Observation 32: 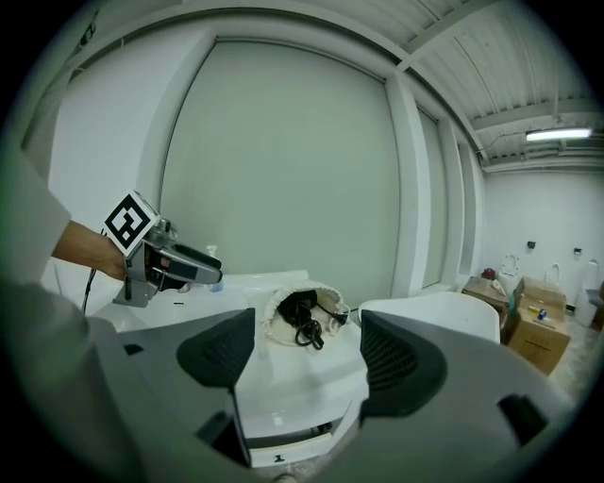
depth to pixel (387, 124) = 90.8 cm
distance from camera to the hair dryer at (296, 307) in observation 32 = 33.8 cm
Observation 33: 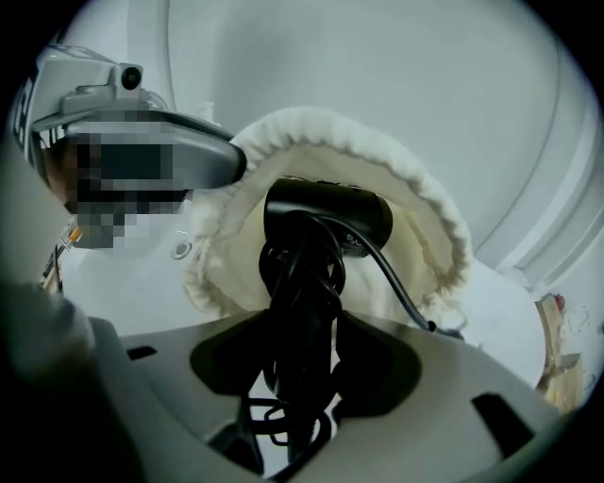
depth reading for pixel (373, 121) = 30.9 cm
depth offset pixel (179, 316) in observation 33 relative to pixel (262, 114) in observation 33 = -12.5 cm
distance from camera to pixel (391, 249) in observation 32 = 100.7 cm
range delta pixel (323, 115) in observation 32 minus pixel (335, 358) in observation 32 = 50.0 cm
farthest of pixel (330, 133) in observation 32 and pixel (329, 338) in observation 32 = pixel (330, 133) in observation 32
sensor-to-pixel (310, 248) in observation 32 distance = 78.7 cm
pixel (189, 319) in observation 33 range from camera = 21.4 cm
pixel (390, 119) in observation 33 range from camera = 29.2 cm
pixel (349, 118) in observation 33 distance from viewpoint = 31.7 cm
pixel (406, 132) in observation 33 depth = 30.4 cm
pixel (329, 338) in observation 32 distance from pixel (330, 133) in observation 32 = 102.6 cm
